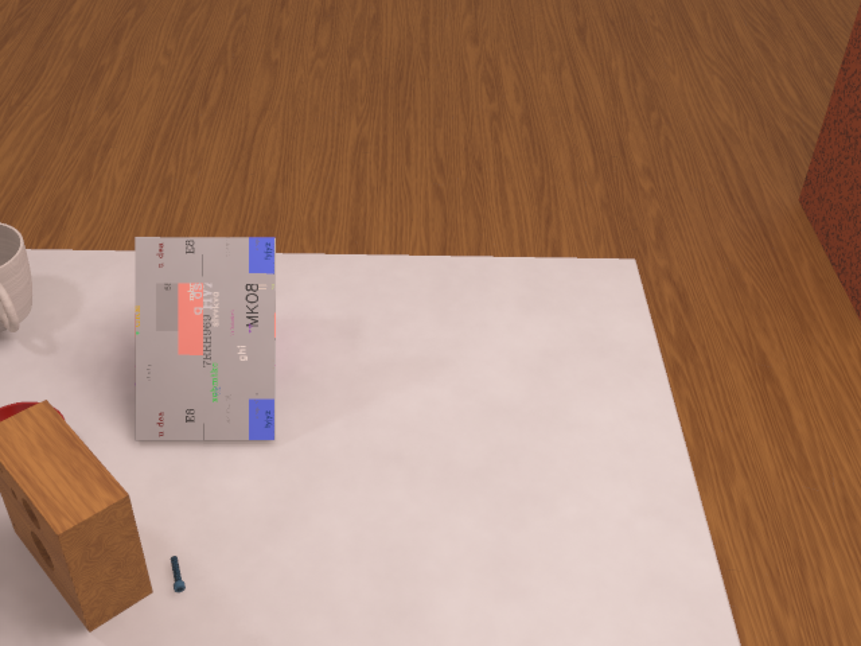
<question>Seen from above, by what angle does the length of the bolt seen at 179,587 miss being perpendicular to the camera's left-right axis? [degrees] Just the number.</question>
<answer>21</answer>
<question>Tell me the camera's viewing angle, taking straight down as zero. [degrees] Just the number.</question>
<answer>49</answer>
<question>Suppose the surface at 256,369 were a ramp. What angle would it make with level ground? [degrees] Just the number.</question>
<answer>51</answer>
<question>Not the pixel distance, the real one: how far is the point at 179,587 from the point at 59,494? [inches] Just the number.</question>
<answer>5</answer>
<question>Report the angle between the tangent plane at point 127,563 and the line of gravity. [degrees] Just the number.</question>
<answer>0</answer>
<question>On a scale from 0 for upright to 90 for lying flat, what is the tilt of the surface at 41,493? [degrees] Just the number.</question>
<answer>90</answer>
